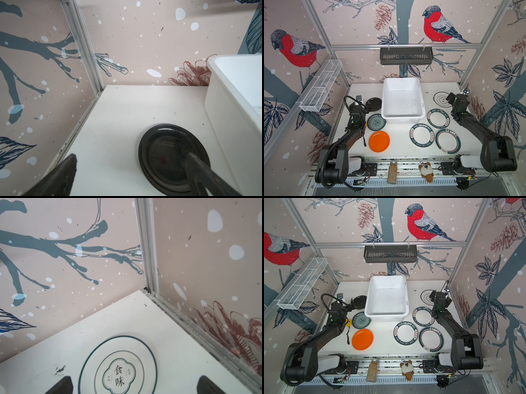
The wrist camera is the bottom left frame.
- TCP approach offset of the thin-rimmed plate at (118, 380): 13 centimetres
- lateral correction for the thin-rimmed plate at (118, 380): left
